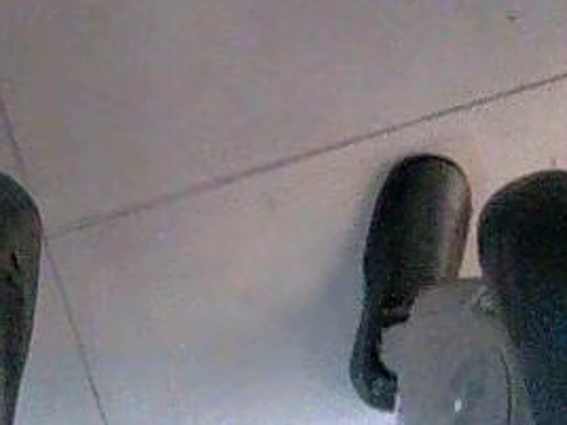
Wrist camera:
Please report the distance between the lens and the spot at 98,324. Answer in centimetres. About 65.0 cm from the camera.
Measured from the camera, is the spot at 305,163 farther than the spot at 515,191? Answer yes or no. yes
Please report the distance between the lens and the spot at 180,290. Answer in centimetres. Estimated at 64.6 cm.
What depth does the camera see the spot at 81,134 at, in centimetres? Around 63.0 cm.
